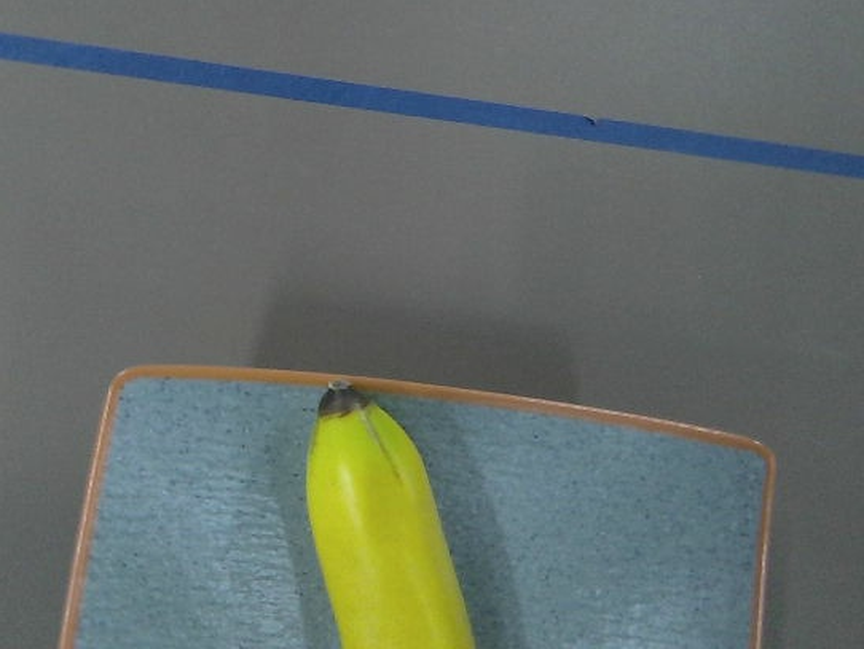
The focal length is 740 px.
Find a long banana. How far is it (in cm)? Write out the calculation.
Pixel: (377, 528)
Edge pixels: (315, 540), (434, 507)
Apparent size = √((434 - 315)² + (540 - 507)²) = 123 px
Physical size ≈ 3.5 cm
Distance from the camera = focal length × physical size / apparent size = 740 × 3.5 / 123 = 21.1 cm
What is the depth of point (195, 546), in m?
0.23
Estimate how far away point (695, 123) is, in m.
0.31
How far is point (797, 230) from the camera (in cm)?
31.0
